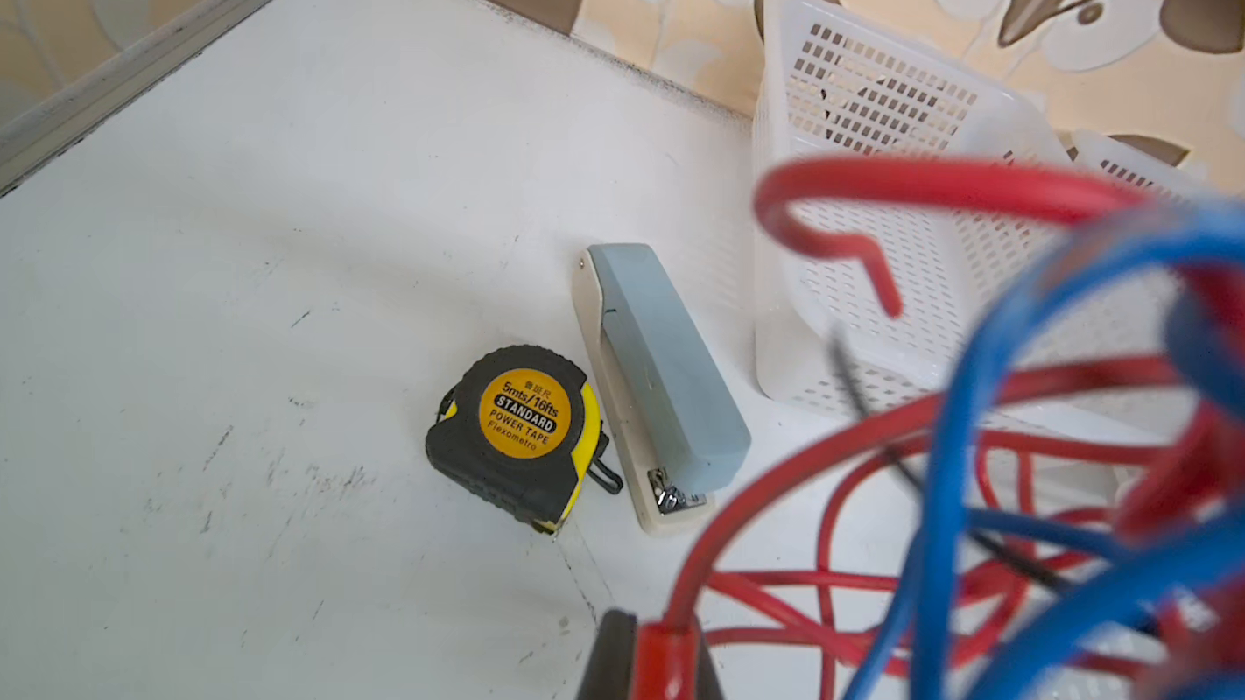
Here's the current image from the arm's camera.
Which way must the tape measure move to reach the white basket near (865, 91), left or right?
right
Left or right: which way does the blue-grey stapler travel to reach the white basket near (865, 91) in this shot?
right
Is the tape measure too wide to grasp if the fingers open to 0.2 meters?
no
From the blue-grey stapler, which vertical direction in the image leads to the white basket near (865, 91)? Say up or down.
up
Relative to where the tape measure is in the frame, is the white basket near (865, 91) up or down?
up
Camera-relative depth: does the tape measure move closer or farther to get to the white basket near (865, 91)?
farther
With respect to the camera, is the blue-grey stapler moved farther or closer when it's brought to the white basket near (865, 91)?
farther
